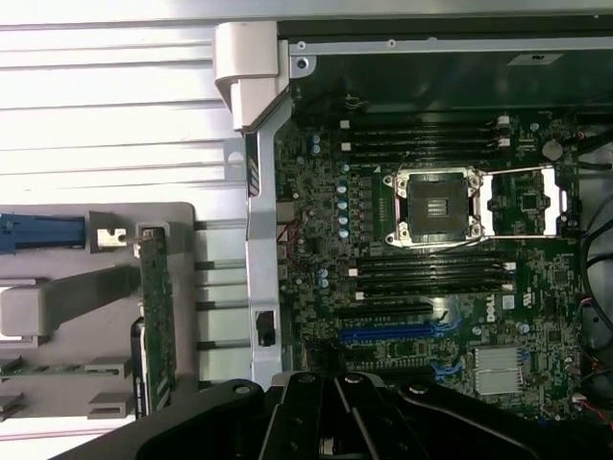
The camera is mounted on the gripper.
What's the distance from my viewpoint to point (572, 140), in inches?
14.3
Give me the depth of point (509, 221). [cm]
36.3
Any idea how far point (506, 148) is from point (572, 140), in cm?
6.8
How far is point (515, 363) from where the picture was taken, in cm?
35.9
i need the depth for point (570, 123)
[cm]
36.6
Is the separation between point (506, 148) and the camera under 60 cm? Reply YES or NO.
YES
